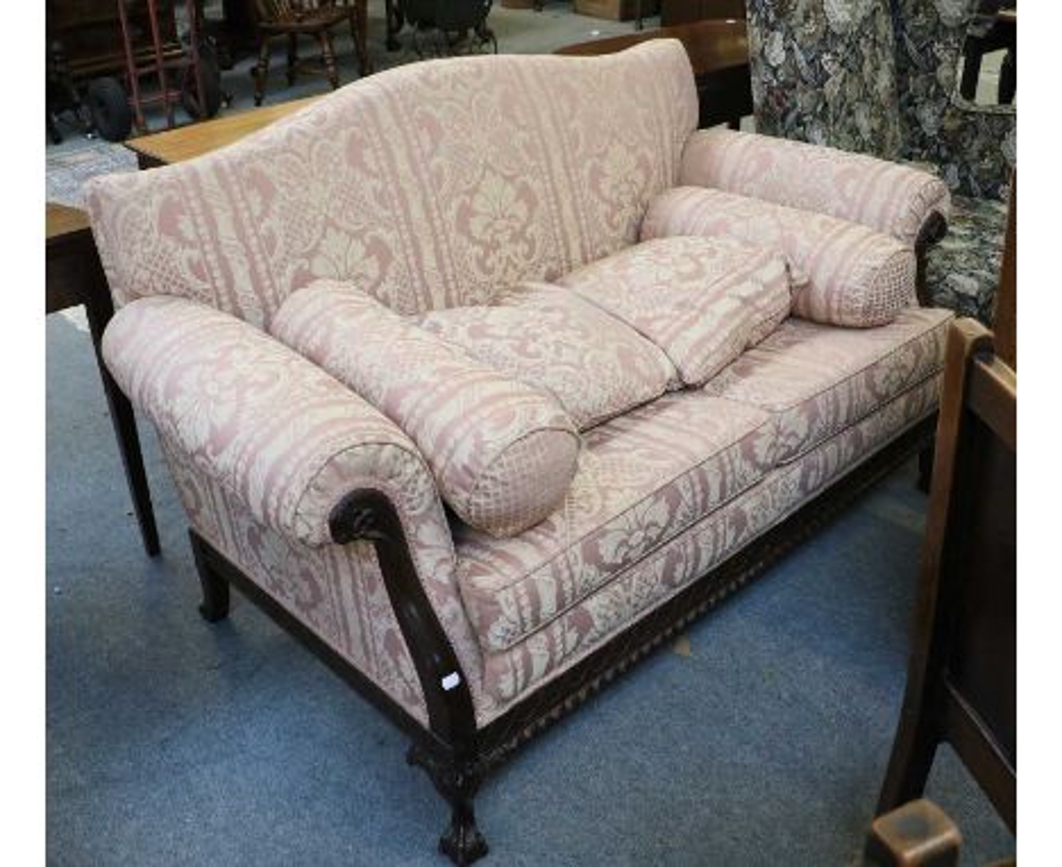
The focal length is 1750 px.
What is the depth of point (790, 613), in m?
3.78
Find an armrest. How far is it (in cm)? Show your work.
Position in the image: (262, 418)
Opposite edges: (112, 323), (443, 523)
Size in pixels = √((443 - 112)² + (523 - 323)²) = 387 px
Actual size ≈ 64.7 cm
Distance from the camera = focal length · actual size / size in pixels = 1750 · 64.7 / 387 = 292.6 cm
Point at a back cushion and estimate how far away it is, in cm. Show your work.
Position in the image: (411, 187)
Opposite edges: (103, 255), (693, 123)
Size in pixels = √((693 - 103)² + (255 - 123)²) = 605 px
Actual size ≈ 125.8 cm
Distance from the camera = focal length · actual size / size in pixels = 1750 · 125.8 / 605 = 363.9 cm
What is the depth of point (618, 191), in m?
4.04
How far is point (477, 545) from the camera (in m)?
3.11
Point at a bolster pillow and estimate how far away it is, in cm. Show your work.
Position in the image: (441, 405)
Opposite edges: (293, 293), (561, 498)
Size in pixels = √((561 - 293)² + (498 - 293)²) = 337 px
Actual size ≈ 58.3 cm
Distance from the camera = focal length · actual size / size in pixels = 1750 · 58.3 / 337 = 302.7 cm
